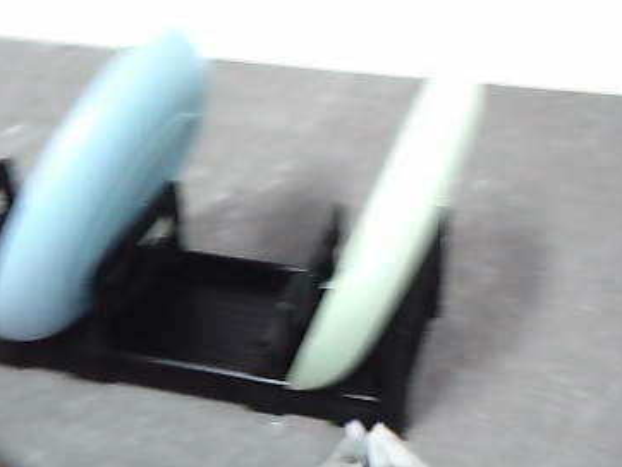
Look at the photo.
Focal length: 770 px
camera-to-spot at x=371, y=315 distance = 33.7 centimetres.
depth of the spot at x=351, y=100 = 76.5 centimetres.
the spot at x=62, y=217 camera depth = 36.6 centimetres.
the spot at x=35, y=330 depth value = 42.2 centimetres.
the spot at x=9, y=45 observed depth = 91.4 centimetres.
